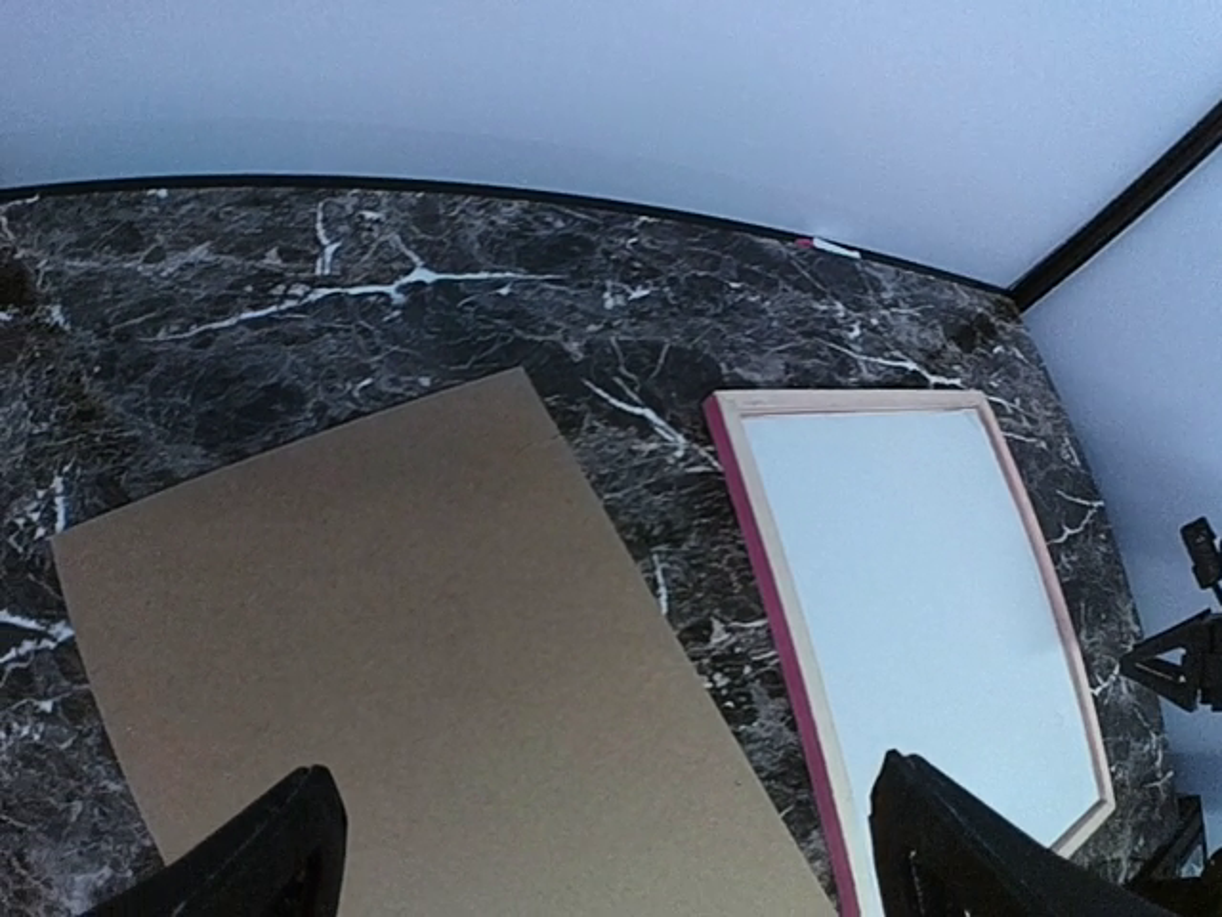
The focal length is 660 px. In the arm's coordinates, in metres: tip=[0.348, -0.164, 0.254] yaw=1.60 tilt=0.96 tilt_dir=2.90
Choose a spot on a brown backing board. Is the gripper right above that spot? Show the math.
Brown backing board: pixel (401, 600)
Spot straight below the gripper: (432, 788)
Gap right in the image ≈ -0.022 m
Gap up in the image ≈ 0.097 m
Image right, in the arm's axes = (cos(yaw), sin(yaw)) = (cos(1.60), sin(1.60)) = (-0.029, 1.000)
Image up, in the arm's axes = (-sin(yaw), cos(yaw)) = (-1.000, -0.029)
Move = gap right × image right + gap up × image up = -0.022 × (-0.029, 1.000) + 0.097 × (-1.000, -0.029) = (-0.096, -0.025) m
Goal = tip + move = (0.348, -0.164) + (-0.096, -0.025) = (0.252, -0.189) m
Length of the move = √((-0.096)² + (-0.025)²) = 0.099 m
Lined up (within 0.02 m)? 0.099 ≥ 0.02, so no
